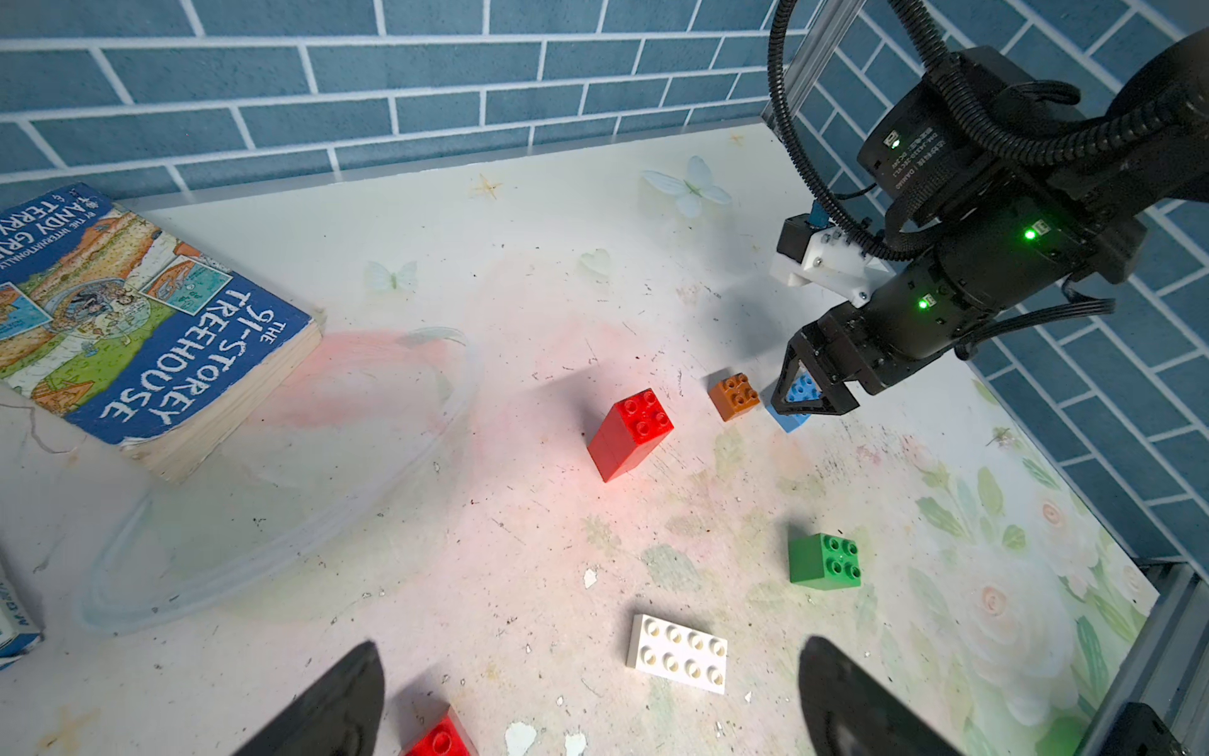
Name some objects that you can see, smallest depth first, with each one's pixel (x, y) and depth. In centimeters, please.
- red toy brick: [635, 425]; 27.7 cm
- white toy brick: [674, 652]; 28.2 cm
- blue toy brick: [150, 75]; 30.4 cm
- blue toy brick: [84, 141]; 31.5 cm
- green toy brick: [819, 561]; 32.0 cm
- blue toy brick: [376, 67]; 36.6 cm
- blue toy brick: [205, 175]; 37.0 cm
- blue toy brick: [349, 158]; 41.8 cm
- blue toy brick: [439, 112]; 42.3 cm
- blue toy brick: [570, 59]; 44.4 cm
- blue toy brick: [534, 103]; 46.5 cm
- blue toy brick: [621, 96]; 51.1 cm

